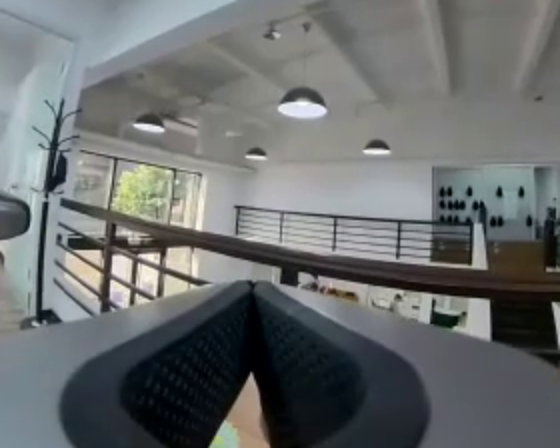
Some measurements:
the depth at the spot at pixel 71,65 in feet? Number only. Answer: 6.3
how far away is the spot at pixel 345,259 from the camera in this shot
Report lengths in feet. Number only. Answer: 3.5
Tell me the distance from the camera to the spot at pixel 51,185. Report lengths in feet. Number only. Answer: 6.3
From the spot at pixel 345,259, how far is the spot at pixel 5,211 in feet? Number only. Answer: 3.3
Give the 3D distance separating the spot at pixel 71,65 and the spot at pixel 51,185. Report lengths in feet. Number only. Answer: 3.4
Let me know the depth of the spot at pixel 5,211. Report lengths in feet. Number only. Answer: 0.5
